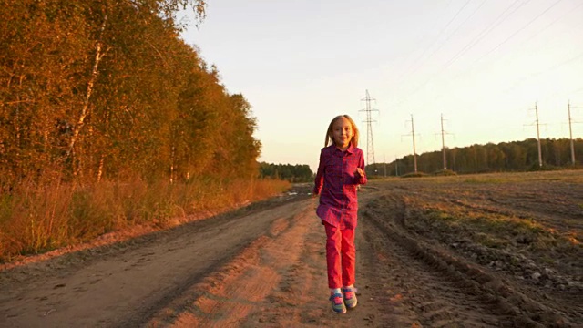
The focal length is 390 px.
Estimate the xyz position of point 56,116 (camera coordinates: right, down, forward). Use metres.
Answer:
(-5.12, -1.04, 8.41)

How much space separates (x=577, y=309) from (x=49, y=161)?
31.5ft

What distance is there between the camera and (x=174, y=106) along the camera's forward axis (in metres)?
17.5

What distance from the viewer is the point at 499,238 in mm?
7211

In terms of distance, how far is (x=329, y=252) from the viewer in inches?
155

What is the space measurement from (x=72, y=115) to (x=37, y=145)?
4.87ft

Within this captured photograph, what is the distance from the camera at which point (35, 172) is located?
27.0ft

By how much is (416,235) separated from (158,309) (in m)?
6.38

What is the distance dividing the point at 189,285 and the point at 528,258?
4933mm

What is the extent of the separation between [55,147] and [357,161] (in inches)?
309

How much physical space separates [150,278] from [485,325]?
13.7 feet

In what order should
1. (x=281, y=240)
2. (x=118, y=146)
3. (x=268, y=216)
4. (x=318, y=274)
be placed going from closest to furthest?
(x=318, y=274) → (x=281, y=240) → (x=118, y=146) → (x=268, y=216)

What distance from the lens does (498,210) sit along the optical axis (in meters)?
10.7

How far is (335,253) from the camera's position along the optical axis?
392cm

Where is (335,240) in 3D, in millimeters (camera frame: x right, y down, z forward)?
(451, 777, 3947)

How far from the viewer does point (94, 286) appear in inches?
199

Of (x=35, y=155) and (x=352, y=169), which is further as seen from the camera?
(x=35, y=155)

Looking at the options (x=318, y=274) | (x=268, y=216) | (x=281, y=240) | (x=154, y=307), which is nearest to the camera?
(x=154, y=307)

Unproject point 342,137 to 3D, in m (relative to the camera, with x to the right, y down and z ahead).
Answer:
(0.53, -0.28, 4.04)

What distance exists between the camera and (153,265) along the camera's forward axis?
6293 mm

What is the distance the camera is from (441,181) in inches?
1512

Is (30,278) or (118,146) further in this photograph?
(118,146)
